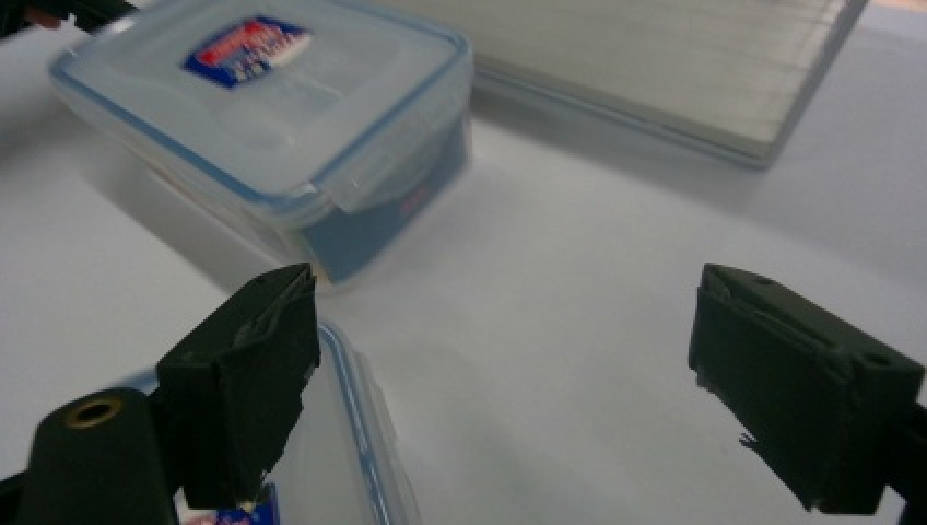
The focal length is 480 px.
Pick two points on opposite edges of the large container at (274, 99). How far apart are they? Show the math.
True size ≈ 19.2 cm
Opposite edges: (111, 26), (448, 183)
Apparent size = sqrt((448 - 111)^2 + (183 - 26)^2) = 372 px
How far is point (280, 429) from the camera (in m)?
0.077
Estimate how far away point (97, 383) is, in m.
0.208
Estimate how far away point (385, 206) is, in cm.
21.2
